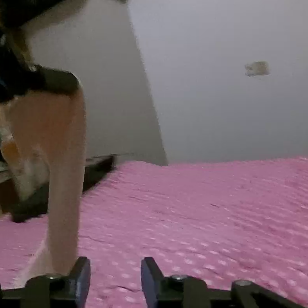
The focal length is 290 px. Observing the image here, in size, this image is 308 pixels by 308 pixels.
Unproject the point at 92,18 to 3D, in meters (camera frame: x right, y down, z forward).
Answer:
(-0.397, -0.953, 1.846)

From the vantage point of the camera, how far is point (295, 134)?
1856 mm

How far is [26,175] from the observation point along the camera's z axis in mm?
2057

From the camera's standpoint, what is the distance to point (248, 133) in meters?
2.015

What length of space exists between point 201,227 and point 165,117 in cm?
165.0

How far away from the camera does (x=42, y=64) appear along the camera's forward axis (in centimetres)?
214.4

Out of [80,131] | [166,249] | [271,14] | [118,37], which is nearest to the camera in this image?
[80,131]

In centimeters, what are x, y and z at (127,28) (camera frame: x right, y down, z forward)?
(-17.5, -96.3, 206.5)

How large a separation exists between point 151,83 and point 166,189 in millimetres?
1430

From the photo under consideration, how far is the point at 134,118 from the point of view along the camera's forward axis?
2.035m

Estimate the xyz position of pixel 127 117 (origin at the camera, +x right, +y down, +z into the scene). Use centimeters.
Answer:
(-17.5, -25.0, 197.8)

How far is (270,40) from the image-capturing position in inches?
69.19

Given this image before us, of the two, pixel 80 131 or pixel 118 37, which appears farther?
pixel 118 37

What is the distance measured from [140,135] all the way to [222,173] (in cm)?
110.7

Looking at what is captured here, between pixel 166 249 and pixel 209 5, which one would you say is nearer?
pixel 166 249

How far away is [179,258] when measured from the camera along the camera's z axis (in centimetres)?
53.0

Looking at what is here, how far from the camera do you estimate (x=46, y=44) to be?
206.8 centimetres

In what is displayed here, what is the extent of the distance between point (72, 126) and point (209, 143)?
6.711 feet

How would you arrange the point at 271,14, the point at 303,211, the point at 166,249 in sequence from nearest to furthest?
1. the point at 166,249
2. the point at 303,211
3. the point at 271,14

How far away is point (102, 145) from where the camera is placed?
2.136 m

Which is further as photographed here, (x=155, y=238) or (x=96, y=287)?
(x=155, y=238)

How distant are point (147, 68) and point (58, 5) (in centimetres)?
84.4

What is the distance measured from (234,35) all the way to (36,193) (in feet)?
5.306
